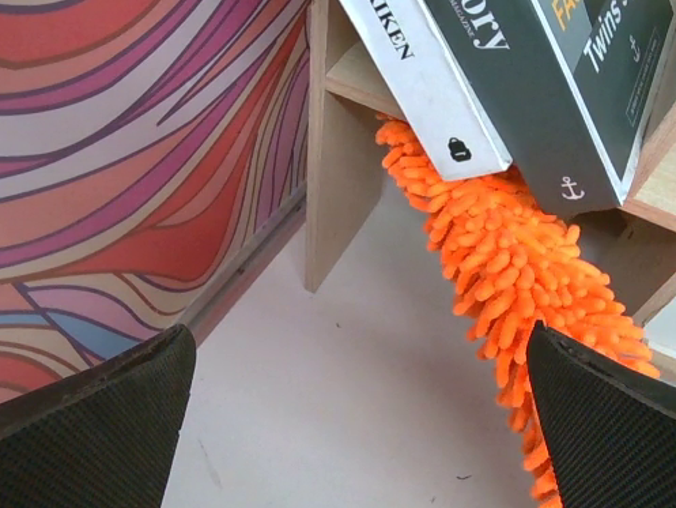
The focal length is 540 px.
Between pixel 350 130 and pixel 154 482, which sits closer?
pixel 154 482

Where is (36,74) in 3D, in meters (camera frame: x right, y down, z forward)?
(-0.168, -0.100, 0.309)

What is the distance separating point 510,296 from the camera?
26.8cm

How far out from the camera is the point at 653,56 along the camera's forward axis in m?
0.28

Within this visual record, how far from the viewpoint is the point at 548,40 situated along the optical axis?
0.20m

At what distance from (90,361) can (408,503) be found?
293mm

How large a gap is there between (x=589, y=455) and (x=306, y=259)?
396 millimetres

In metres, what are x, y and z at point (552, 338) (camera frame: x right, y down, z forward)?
(0.053, 0.021, 0.127)

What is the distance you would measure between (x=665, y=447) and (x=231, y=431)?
0.41 m

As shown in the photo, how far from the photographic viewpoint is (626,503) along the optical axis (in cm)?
8.9

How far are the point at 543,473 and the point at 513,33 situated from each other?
197 millimetres

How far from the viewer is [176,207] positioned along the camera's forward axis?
478mm

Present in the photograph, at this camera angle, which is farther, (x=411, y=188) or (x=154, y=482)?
(x=411, y=188)

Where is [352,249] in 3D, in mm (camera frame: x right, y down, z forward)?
(16, -4, 566)

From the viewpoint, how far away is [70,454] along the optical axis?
0.09 meters

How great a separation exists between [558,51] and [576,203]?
7.7 cm

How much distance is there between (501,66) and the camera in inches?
8.66

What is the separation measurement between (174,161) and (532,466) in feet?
1.16

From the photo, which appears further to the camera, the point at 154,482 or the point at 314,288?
the point at 314,288

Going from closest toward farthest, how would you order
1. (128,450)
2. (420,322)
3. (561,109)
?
(128,450) → (561,109) → (420,322)

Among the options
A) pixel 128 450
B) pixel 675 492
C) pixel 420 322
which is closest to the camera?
pixel 675 492

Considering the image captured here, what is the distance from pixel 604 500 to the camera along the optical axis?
0.318 ft

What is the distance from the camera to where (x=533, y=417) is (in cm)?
25.1
